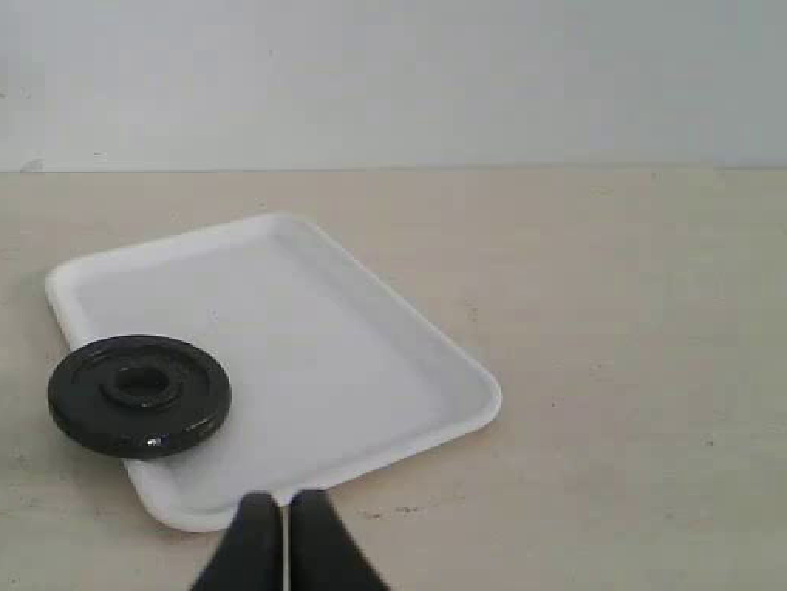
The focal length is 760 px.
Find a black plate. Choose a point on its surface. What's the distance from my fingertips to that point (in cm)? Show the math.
Where the fingertips would meet: pixel (286, 540), depth ≈ 12.0 cm
Black plate: pixel (172, 415), depth ≈ 37.8 cm
Forward = object depth − fingertip depth = 37.8 − 12.0 = 25.8 cm
Right of the fingertips ≈ -5.8 cm
Down from the fingertips ≈ 0.6 cm
Distance = √(forward² + right² + down²) = √(25.8² + (-5.8)² + 0.6²) = 26.5 cm
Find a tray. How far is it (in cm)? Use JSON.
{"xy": [323, 331], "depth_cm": 47.2}
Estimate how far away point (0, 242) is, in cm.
57.1
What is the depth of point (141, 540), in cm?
34.1
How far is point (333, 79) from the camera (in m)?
0.630
